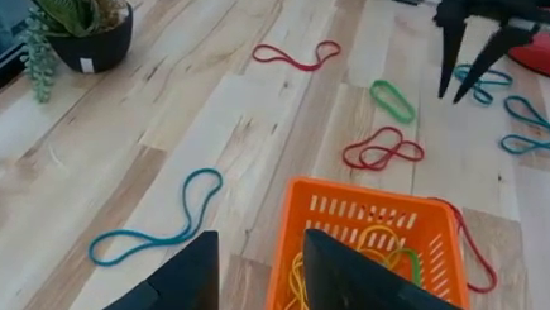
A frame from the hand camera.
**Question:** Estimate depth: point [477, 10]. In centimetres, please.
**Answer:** Somewhere near 39.6 centimetres.

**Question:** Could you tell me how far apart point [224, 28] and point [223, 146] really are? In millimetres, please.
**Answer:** Approximately 233 millimetres.

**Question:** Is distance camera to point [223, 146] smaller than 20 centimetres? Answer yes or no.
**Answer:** no

